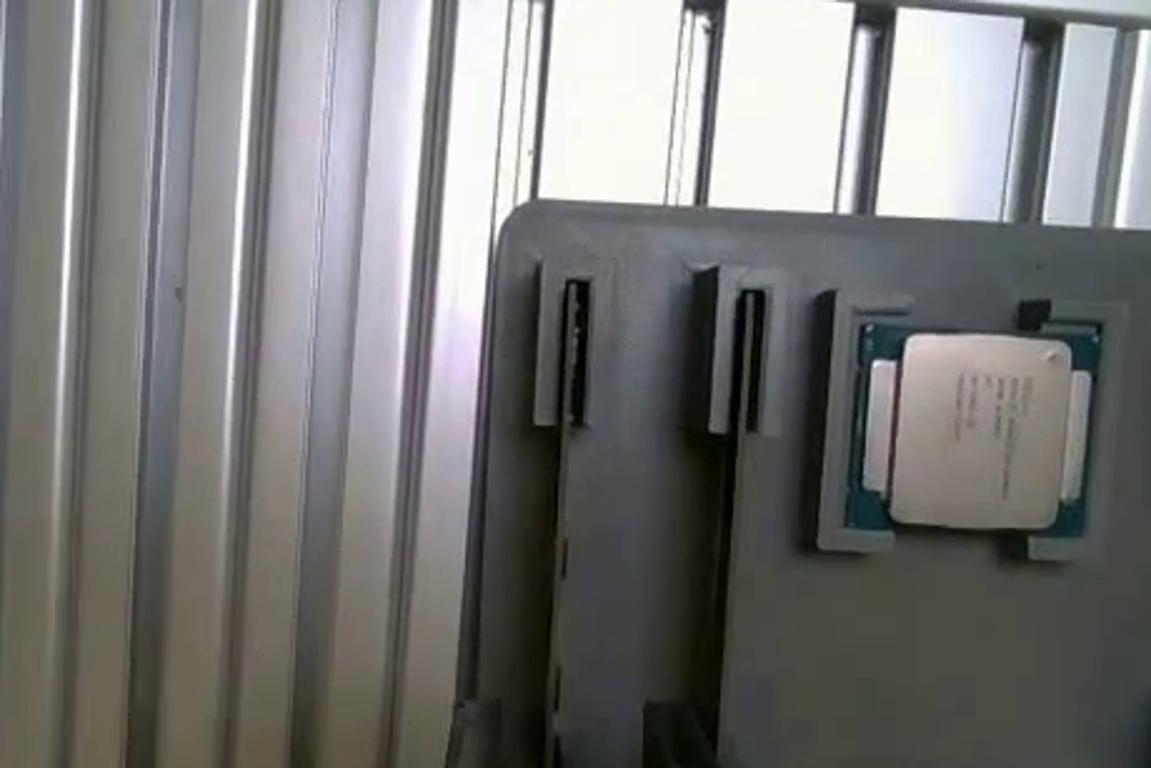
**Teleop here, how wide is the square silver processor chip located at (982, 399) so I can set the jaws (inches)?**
1.5

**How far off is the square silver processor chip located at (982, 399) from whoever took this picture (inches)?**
8.3

